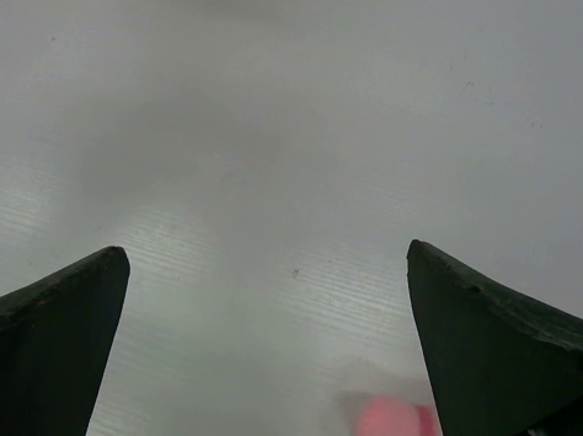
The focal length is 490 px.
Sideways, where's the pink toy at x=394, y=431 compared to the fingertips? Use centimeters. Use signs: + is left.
-6.5

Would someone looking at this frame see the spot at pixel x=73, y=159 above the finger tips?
yes

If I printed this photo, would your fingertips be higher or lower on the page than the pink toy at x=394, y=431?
higher

